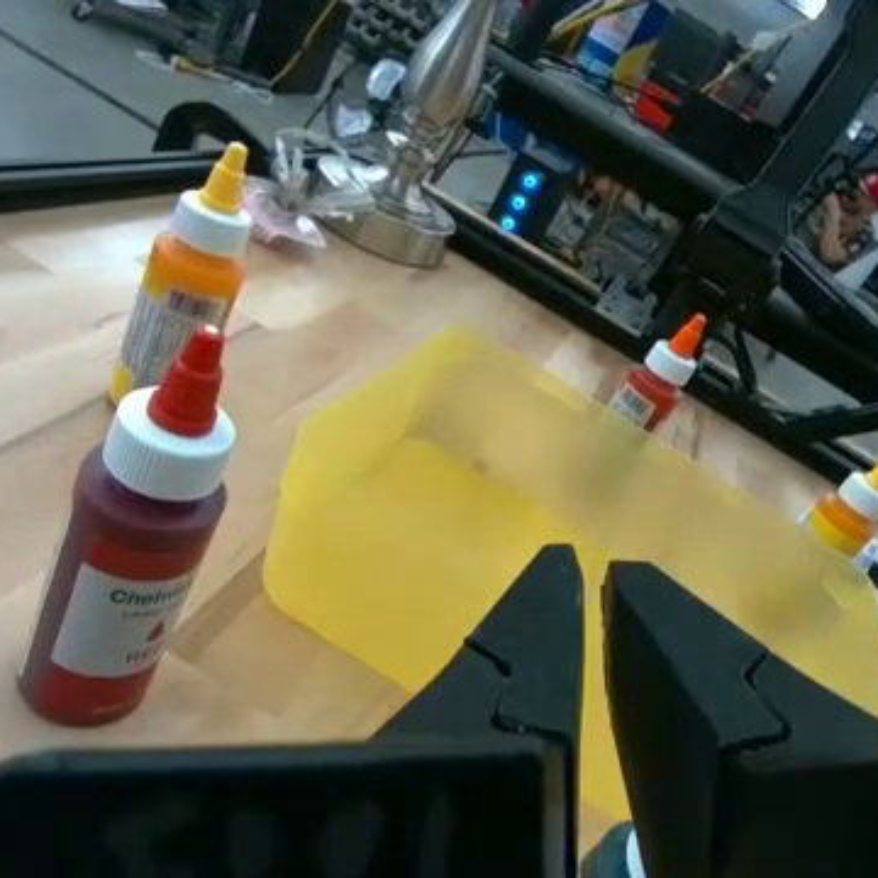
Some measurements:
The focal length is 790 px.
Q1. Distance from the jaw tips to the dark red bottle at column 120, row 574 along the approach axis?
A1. roughly 7.7 cm

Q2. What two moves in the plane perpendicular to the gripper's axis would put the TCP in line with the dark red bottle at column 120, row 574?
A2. left by 11.2 cm; down by 4.1 cm

